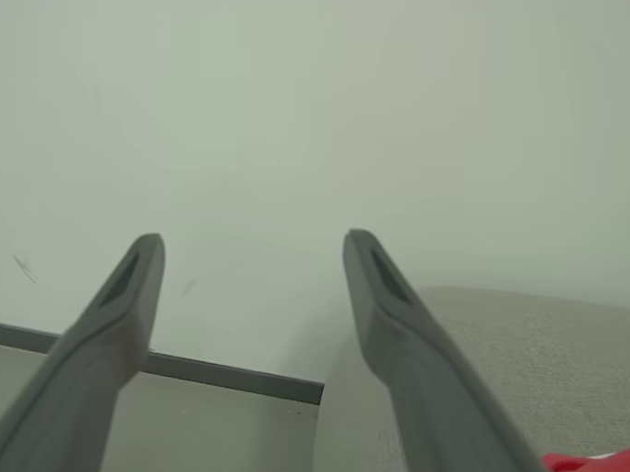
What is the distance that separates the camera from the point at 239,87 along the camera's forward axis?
1.489 feet

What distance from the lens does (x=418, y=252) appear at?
0.55 m

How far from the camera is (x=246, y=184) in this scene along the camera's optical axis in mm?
511

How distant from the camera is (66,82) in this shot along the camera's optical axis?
1.485ft

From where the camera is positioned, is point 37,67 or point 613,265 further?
point 613,265

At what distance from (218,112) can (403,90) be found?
0.18 metres

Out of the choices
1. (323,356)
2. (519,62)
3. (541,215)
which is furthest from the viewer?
(323,356)

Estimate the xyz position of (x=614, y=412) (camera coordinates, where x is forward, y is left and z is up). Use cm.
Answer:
(32.0, -18.9, -11.3)

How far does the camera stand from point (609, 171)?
1.605 ft

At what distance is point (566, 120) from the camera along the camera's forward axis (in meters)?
0.46

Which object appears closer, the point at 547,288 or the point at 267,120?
the point at 267,120

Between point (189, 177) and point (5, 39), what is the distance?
0.25 m

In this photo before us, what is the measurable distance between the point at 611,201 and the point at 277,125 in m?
0.34

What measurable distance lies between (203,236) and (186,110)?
0.522ft

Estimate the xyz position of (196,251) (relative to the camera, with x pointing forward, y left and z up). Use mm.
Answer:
(560, 149, -20)

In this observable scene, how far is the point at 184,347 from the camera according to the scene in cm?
65.1

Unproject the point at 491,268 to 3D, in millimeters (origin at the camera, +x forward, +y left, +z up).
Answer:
(554, -197, -37)

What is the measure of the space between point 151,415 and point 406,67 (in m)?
0.56

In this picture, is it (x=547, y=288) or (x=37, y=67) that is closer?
(x=37, y=67)

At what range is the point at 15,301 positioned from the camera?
622 millimetres

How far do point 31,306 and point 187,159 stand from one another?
372 mm

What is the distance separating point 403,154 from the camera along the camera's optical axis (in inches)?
19.16

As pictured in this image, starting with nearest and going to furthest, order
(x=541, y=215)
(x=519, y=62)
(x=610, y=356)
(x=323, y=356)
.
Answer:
1. (x=610, y=356)
2. (x=519, y=62)
3. (x=541, y=215)
4. (x=323, y=356)
